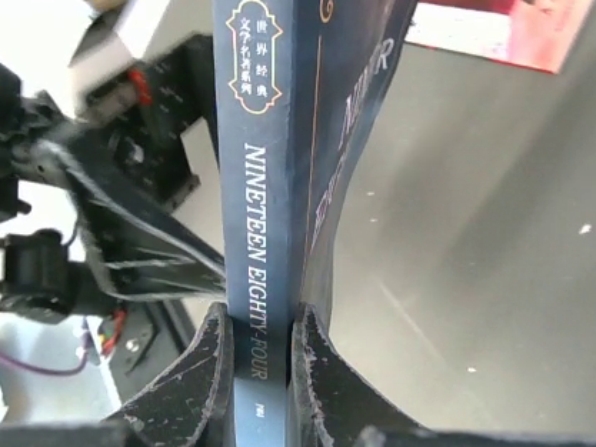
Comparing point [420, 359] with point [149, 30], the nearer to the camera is point [420, 359].
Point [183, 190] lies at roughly 367 mm from the camera.
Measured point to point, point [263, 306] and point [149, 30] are 695 mm apart.
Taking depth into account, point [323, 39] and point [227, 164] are 28 mm apart.
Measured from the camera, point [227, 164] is 103 mm away.
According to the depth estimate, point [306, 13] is 90 mm from the camera.
